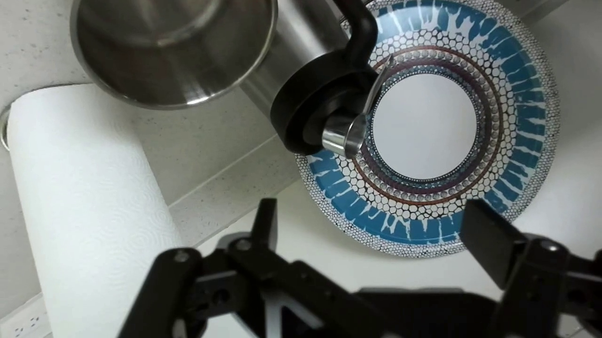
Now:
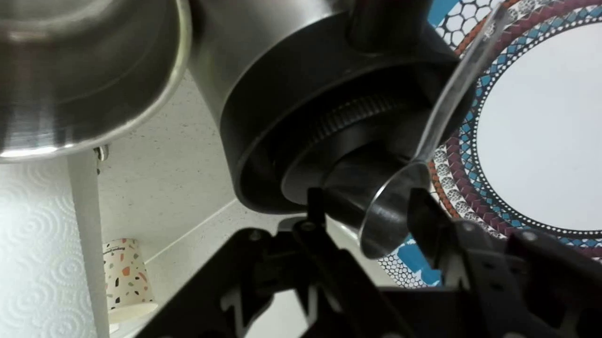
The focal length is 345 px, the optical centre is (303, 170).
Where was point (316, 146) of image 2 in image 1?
[323, 106]
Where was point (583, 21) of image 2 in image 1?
[417, 72]
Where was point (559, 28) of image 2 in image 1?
[407, 74]
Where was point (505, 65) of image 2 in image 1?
[384, 92]
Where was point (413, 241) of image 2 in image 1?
[340, 196]
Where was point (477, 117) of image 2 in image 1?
[372, 119]
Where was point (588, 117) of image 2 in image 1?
[423, 119]
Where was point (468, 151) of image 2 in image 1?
[369, 138]
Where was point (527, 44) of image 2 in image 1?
[394, 81]
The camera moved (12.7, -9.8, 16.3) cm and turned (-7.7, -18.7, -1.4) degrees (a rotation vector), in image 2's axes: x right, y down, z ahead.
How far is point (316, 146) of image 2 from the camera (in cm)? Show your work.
In image 1: (323, 106)
Lens distortion: small
Corrected for the turn = (323, 106) rotated by (7.7, 18.7, 1.4) degrees = (448, 51)
Disparity in x = 448 - 316 = 132 px
Pixels from centre = 448 - 303 = 145 px
Depth = (focal length * move right - pixels from centre * move ahead) / disparity = (345 * 12.7 - 145 * 16.3) / 132 = (4381.5 - 2363.5) / 132 = 2018 / 132 = 15.3 cm
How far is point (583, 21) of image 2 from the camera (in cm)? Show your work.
In image 1: (417, 72)
Lens distortion: small
Corrected for the turn = (417, 72) rotated by (7.7, 18.7, 1.4) degrees = (579, -1)
Disparity in y = -1 - 21 = -22 px
Pixels from centre = -1 - 170 = -171 px
Depth = (focal length * move down - pixels from centre * move ahead) / disparity = (345 * (-9.8) - (-171) * 16.3) / (-22) = (-3381 - (-2787.3)) / (-22) = -593.7 / (-22) = 27.0 cm
